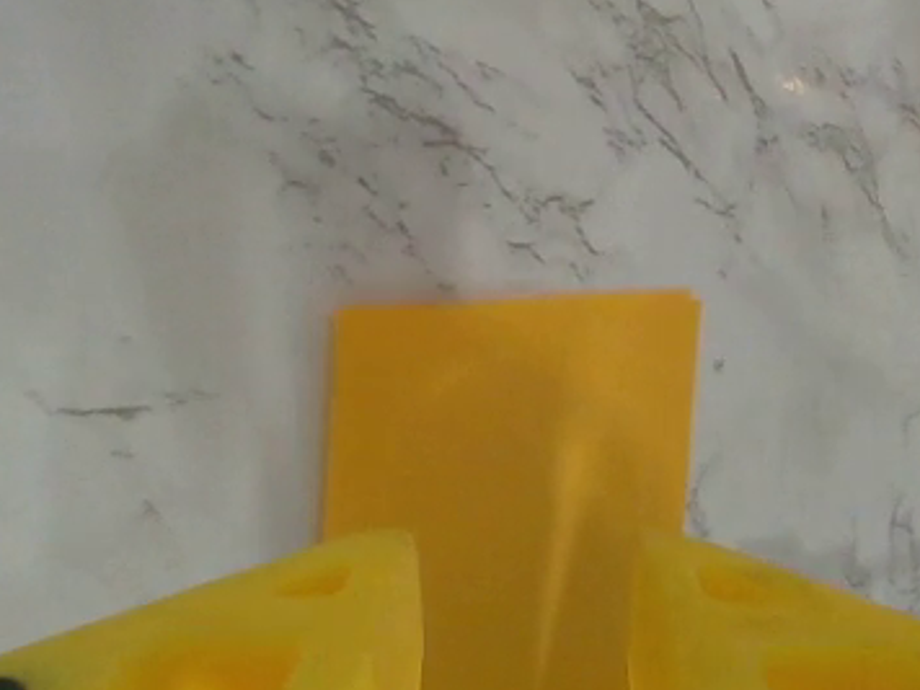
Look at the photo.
### Need the left-right offset of the flat paper at (x=512, y=401) wrt the fingertips. In centimetres, please. Return JSON. Positive means right.
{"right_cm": -0.3}

